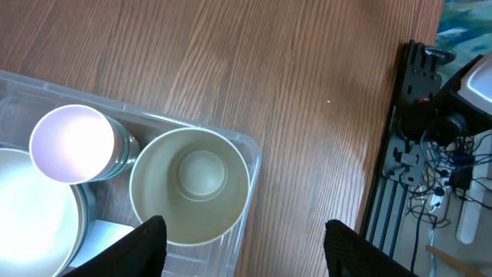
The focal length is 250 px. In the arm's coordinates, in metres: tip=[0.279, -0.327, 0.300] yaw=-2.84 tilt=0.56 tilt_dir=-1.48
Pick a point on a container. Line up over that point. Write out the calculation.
Container: at (31, 96)
Where the gripper would land: (221, 178)
Offset right in the image ≈ -0.285 m
Offset up in the image ≈ 0.120 m
Image right, in the arm's axes = (cos(yaw), sin(yaw)) = (cos(-2.84), sin(-2.84)) = (-0.955, -0.297)
Image up, in the arm's axes = (-sin(yaw), cos(yaw)) = (0.297, -0.955)
Move = offset right * image right + offset up * image up = -0.285 * (-0.955, -0.297) + 0.120 * (0.297, -0.955) = (0.308, -0.030) m
Target = tip + move = (0.279, -0.327) + (0.308, -0.030) = (0.587, -0.357) m
Length of the move = sqrt(0.308^2 + (-0.030)^2) = 0.309 m
Lined up already (within 0.02 m)? 0.309 >= 0.02, so no
